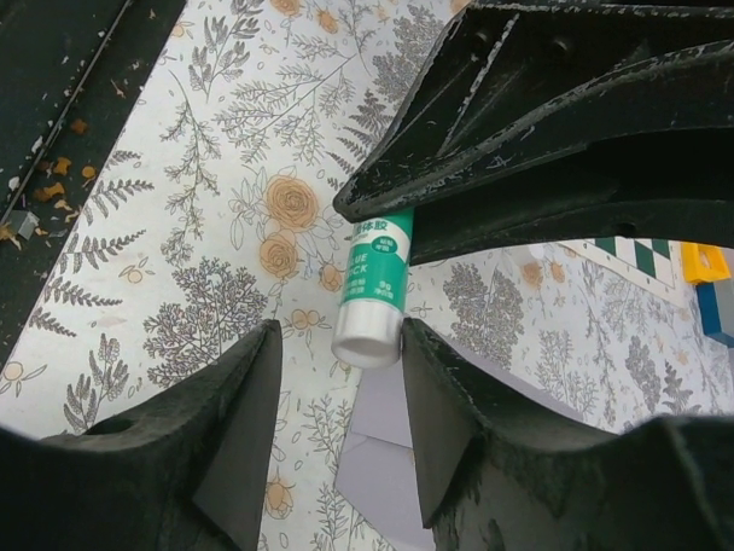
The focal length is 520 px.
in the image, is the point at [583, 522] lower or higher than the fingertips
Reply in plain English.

The point at [583, 522] is lower in the image.

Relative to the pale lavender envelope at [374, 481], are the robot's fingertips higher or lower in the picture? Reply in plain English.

In the picture, the robot's fingertips appear higher than the pale lavender envelope at [374, 481].

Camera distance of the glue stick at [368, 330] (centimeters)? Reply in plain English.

From the viewpoint of this photo, the glue stick at [368, 330] is 14.1 cm away.

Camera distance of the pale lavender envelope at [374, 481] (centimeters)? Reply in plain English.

From the viewpoint of this photo, the pale lavender envelope at [374, 481] is 32.1 cm away.

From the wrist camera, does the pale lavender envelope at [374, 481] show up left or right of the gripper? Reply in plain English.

Relative to the gripper, the pale lavender envelope at [374, 481] is on the right.

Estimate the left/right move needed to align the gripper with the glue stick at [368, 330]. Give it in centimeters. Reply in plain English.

The lateral offset of the glue stick at [368, 330] from the gripper fingertips is 0.8 cm right.

